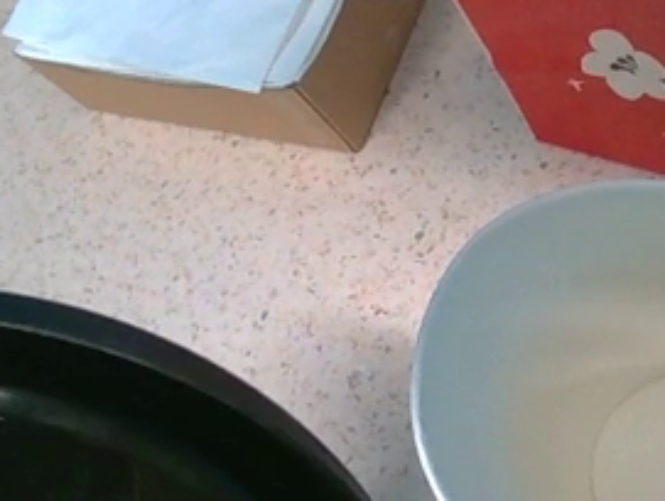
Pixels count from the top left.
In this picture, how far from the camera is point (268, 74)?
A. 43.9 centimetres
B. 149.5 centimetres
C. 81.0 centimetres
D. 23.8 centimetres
A.
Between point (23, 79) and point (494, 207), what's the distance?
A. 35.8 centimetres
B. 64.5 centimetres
A.
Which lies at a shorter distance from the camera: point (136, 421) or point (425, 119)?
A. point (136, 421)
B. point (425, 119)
A.
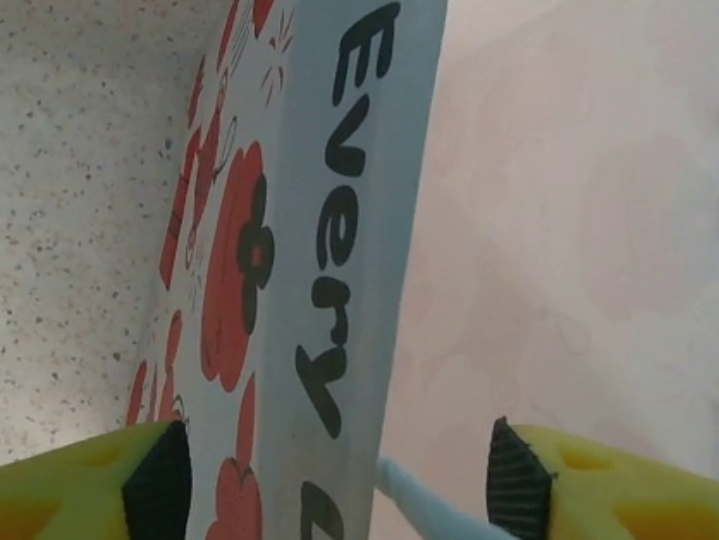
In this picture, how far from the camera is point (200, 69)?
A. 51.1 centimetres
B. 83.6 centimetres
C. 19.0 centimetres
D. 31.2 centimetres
D.
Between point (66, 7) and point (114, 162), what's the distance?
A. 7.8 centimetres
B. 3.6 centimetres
A.
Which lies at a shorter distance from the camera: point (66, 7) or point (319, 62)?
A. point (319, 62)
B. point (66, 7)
A.
